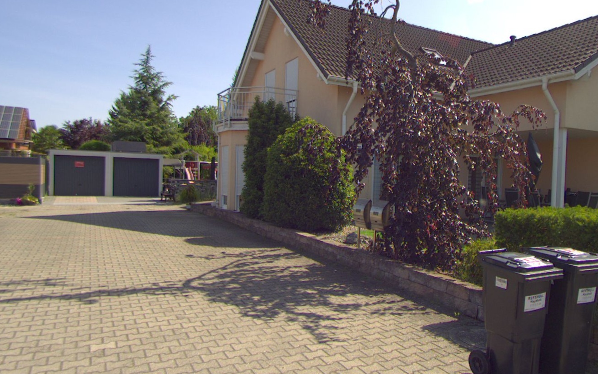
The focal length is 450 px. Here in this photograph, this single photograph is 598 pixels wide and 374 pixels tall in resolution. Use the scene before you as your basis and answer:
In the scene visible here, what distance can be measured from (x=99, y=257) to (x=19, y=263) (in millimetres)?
1076

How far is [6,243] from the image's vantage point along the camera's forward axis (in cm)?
819

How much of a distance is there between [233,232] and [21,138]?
165ft

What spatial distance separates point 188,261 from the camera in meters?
7.22

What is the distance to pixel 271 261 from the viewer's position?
24.1 feet

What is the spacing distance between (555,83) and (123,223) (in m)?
11.3

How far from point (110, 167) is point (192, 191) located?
624 centimetres

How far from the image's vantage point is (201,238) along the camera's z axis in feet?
31.5

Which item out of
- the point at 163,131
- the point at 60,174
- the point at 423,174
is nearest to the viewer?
the point at 423,174

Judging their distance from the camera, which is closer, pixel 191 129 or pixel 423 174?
pixel 423 174

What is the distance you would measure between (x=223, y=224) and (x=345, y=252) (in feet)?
18.1

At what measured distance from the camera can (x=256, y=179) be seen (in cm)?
1224

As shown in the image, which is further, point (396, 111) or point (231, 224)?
point (231, 224)

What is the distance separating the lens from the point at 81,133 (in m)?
44.5

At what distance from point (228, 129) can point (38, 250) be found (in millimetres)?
7959

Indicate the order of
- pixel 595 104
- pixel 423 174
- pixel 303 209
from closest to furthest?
1. pixel 423 174
2. pixel 303 209
3. pixel 595 104

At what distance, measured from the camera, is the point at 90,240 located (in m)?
8.67

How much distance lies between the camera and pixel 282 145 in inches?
396

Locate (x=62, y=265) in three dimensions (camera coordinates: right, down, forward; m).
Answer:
(-3.42, 1.10, 6.65)

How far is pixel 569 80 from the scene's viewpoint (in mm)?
10899

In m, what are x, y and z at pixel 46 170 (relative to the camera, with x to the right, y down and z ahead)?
(-14.29, -0.91, 26.02)

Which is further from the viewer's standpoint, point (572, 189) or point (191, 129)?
point (191, 129)

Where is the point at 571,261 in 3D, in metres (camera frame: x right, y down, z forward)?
(2.02, 0.53, 3.24)
